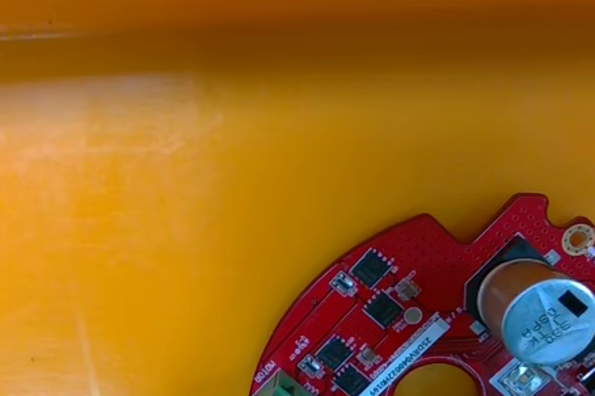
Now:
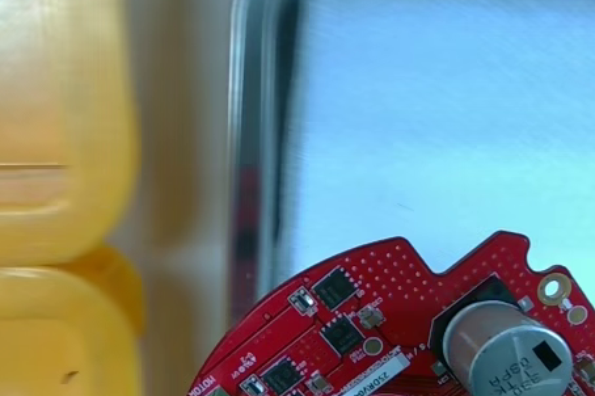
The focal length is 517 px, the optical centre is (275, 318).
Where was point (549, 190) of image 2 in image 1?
out of view
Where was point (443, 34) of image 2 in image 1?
out of view
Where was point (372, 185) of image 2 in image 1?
out of view
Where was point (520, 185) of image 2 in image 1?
out of view
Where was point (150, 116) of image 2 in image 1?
out of view
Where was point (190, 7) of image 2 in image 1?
out of view
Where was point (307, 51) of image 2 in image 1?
out of view
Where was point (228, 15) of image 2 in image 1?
out of view
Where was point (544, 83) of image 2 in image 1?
out of view
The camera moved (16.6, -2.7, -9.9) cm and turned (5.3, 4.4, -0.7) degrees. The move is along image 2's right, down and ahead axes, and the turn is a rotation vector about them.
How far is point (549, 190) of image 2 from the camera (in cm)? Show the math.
Match in image 1: out of view, so can't triangulate
Depth ≈ 20.7 cm
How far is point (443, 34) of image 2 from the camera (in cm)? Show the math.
Match in image 1: out of view, so can't triangulate
Depth ≈ 18.2 cm
